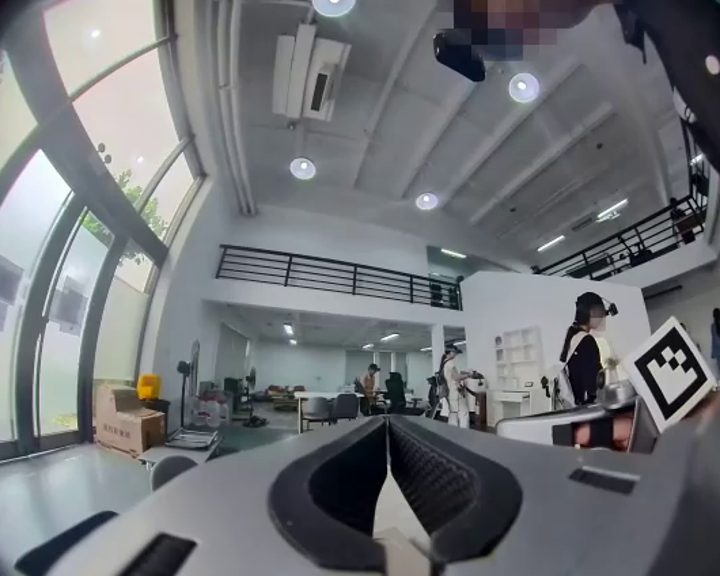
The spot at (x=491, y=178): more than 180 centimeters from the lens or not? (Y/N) Y
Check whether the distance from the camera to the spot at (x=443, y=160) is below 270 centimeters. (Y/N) N
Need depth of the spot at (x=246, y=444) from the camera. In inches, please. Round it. 85 inches
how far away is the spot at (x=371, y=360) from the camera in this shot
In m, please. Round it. 6.50 meters
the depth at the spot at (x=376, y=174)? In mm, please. 4498 millimeters
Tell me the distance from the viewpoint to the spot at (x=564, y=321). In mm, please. 2136 millimeters
